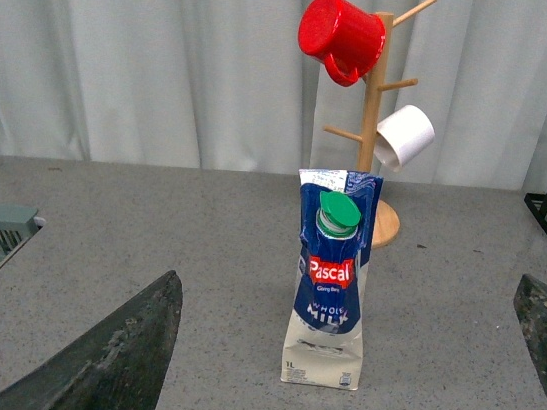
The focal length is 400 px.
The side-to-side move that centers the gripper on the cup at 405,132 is 4.5 inches right.
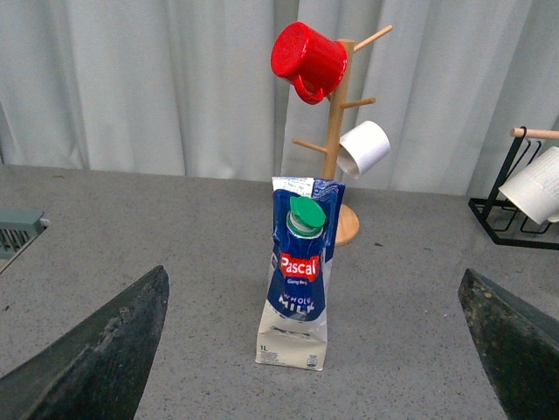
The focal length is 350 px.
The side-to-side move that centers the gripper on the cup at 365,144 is 4.6 inches right.
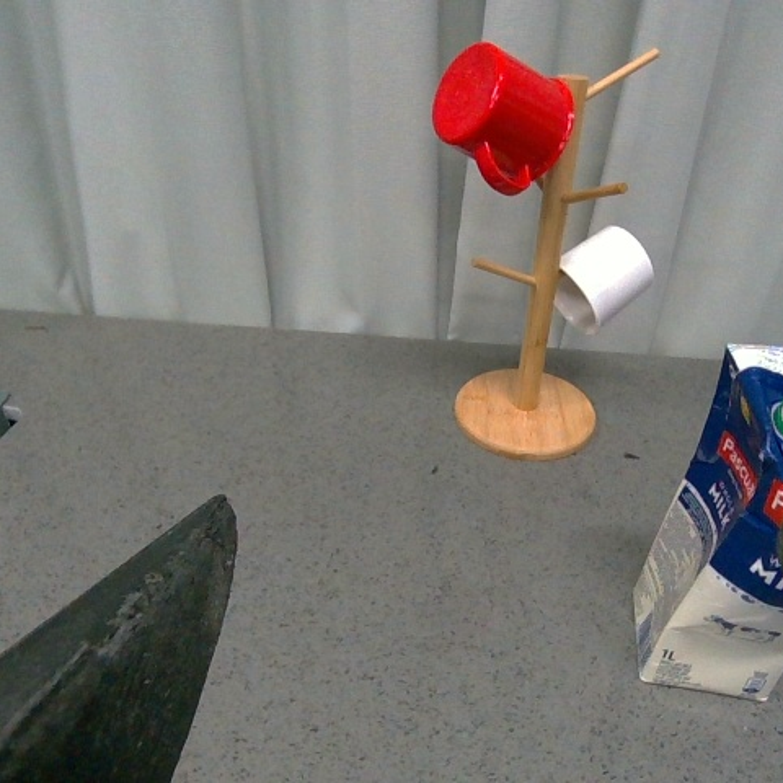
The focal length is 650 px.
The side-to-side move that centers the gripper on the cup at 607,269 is 4.8 inches right.
